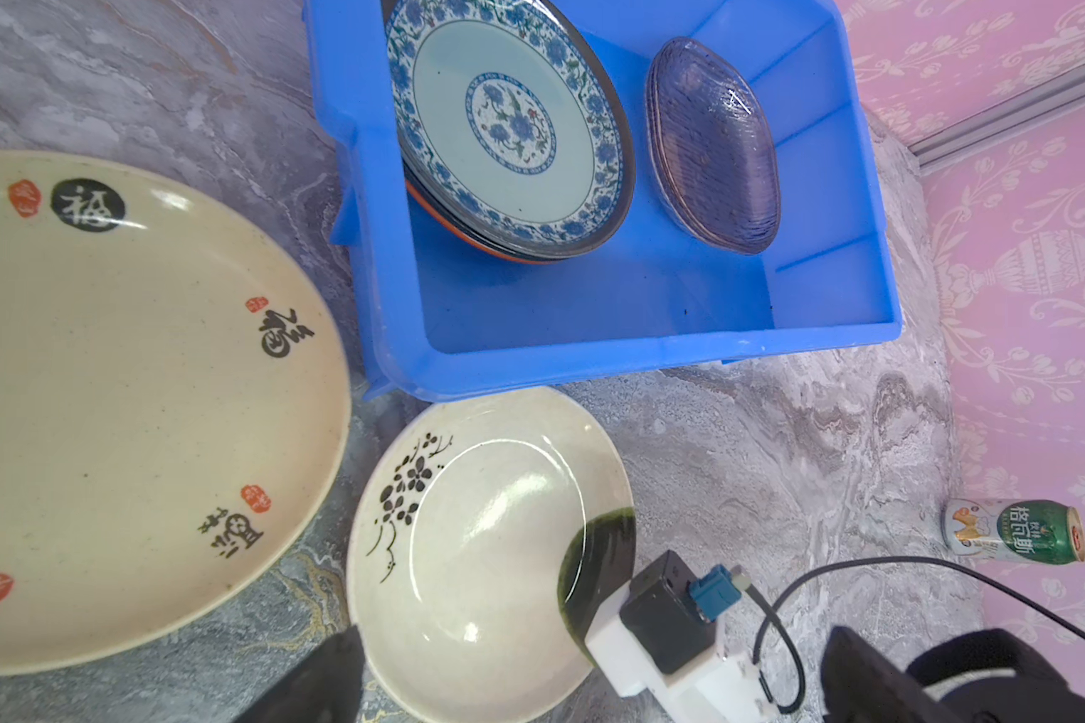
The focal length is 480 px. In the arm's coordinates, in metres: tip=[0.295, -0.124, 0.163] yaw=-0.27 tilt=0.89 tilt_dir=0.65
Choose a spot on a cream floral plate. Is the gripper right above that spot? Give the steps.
Cream floral plate: at (135, 399)
Spot straight below the gripper: (387, 564)
Error right in the picture ≈ -0.089 m
Error up in the picture ≈ 0.059 m
Picture right, in the arm's axes = (cos(yaw), sin(yaw)) = (cos(-0.27), sin(-0.27)) = (0.964, -0.267)
Picture up, in the arm's axes = (-sin(yaw), cos(yaw)) = (0.267, 0.964)
Move = error right × picture right + error up × picture up = -0.089 × (0.964, -0.267) + 0.059 × (0.267, 0.964) = (-0.070, 0.081) m
Goal = tip + move = (0.295, -0.124) + (-0.070, 0.081) = (0.225, -0.043) m
Length of the move = √((-0.070)² + 0.081²) = 0.107 m
Lined up (within 0.02 m)? 0.107 ≥ 0.02, so no
